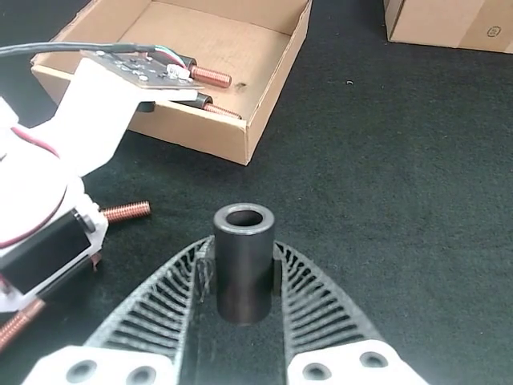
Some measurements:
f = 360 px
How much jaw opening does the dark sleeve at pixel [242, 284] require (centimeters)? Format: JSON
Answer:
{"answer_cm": 1.9}
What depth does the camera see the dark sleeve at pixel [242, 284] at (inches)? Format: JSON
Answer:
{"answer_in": 4.7}
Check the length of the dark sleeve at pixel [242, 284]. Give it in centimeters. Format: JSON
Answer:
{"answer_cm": 4.2}
